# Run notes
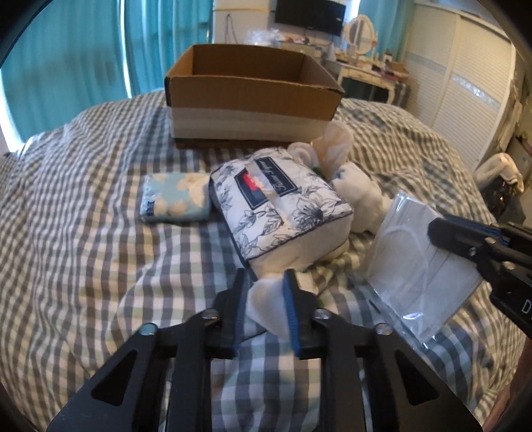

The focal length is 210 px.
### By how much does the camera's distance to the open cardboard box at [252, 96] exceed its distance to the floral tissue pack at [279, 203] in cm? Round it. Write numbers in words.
Six centimetres.

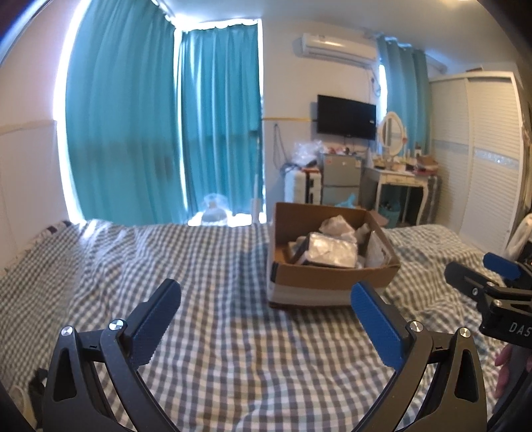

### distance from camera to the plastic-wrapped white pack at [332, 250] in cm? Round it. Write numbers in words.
Twenty-nine centimetres.

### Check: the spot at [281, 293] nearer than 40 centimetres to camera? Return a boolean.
True

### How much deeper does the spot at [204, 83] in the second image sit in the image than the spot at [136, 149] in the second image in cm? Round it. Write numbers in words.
Fifty-six centimetres.

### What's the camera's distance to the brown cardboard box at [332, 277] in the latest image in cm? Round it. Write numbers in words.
Twenty-eight centimetres.

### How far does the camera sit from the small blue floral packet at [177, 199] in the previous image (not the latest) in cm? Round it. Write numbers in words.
Nineteen centimetres.

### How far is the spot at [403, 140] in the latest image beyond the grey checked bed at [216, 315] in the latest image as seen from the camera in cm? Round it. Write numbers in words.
One hundred fifty-two centimetres.

